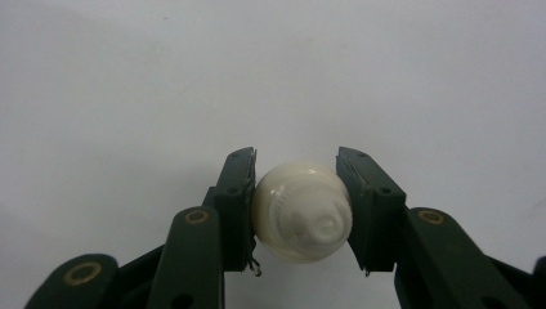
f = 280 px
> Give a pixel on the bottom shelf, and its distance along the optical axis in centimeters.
bottom shelf not found
> Distance from camera to the white round bottle: does it exceed 3.3 centimeters? Reply YES or NO.
YES
